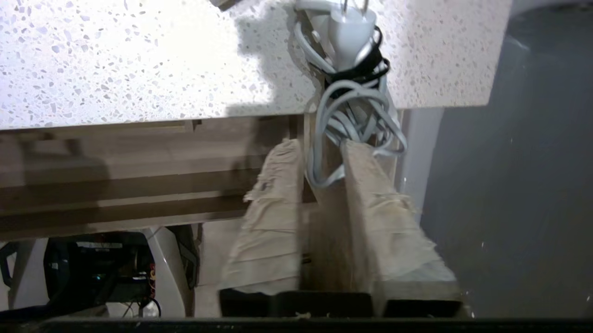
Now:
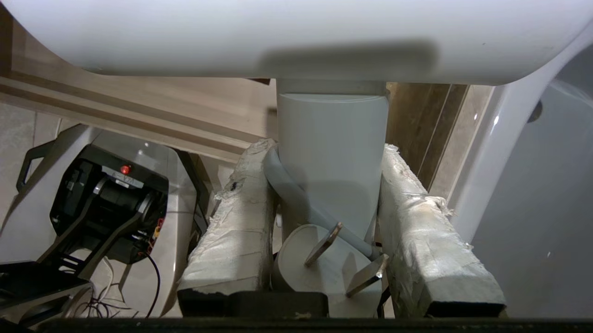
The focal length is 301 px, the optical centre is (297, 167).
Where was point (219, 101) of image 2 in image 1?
[159, 153]
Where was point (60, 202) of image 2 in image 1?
[52, 281]
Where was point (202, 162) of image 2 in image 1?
hidden
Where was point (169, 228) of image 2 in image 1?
[162, 271]
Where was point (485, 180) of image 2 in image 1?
[416, 184]
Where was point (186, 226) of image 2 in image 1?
[178, 263]
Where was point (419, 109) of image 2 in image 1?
hidden
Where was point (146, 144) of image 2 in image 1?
hidden
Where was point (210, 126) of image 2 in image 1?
[160, 179]
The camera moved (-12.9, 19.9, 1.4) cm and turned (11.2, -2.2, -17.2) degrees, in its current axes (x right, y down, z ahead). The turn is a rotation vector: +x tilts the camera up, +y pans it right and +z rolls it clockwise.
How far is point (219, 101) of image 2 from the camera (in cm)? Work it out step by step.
Match in image 1: (159, 153)
Lens distortion: small
Without the rotation = (159, 153) rotated by (-11.2, 2.2, 17.2) degrees = (174, 173)
Shift in y = 173 - 101 = 72 px
Pixels from centre = 173 - 167 = 6 px
Depth = (focal length × move down - pixels from centre × move ahead) / shift = (301 × 19.9 - 6 × 1.4) / 72 = (5989.9 - 8.4) / 72 = 5981.5 / 72 = 83.1 cm
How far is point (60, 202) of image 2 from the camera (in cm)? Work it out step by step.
Match in image 1: (52, 281)
Lens distortion: small
Without the rotation = (52, 281) rotated by (-11.2, 2.2, 17.2) degrees = (22, 266)
Shift in y = 266 - 202 = 64 px
Pixels from centre = 266 - 167 = 99 px
Depth = (focal length × move down - pixels from centre × move ahead) / shift = (301 × 19.9 - 99 × 1.4) / 64 = (5989.9 - 138.6) / 64 = 5851.3 / 64 = 91.4 cm
